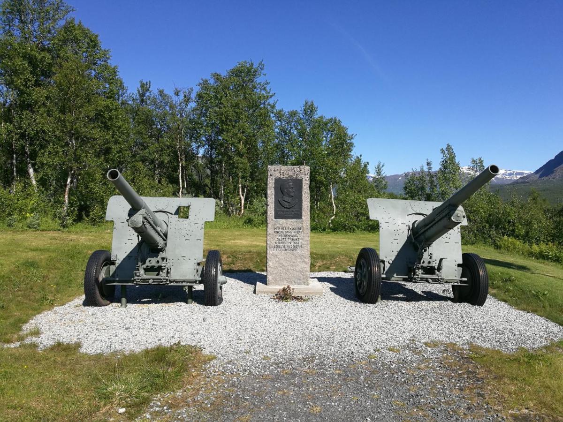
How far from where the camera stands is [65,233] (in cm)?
1398

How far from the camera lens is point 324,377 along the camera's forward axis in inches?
164

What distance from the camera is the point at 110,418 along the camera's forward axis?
3227mm

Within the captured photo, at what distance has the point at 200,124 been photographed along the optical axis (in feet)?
96.2

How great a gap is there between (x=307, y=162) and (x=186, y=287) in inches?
768

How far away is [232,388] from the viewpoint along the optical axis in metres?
3.88

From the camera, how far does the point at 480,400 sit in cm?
367

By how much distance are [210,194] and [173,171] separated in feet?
15.8

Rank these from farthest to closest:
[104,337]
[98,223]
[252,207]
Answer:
[252,207] → [98,223] → [104,337]

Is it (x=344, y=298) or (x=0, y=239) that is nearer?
(x=344, y=298)

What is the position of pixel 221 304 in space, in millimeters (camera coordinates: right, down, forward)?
(-1132, 1763, 7234)

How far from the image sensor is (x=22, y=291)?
7270 mm

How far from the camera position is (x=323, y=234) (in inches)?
722

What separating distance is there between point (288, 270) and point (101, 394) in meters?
5.21

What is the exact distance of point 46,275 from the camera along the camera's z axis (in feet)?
26.7

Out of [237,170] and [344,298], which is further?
[237,170]

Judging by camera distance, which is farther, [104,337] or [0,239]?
[0,239]

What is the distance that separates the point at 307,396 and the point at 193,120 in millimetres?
28649

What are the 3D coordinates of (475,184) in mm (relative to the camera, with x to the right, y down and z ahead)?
(2988, -407, 5871)

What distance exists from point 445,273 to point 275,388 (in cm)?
485

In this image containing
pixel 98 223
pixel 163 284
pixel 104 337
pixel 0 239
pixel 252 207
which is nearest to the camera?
pixel 104 337

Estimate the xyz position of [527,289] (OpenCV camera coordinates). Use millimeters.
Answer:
(5222, 1661, 8125)

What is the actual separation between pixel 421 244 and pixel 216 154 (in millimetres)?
25343
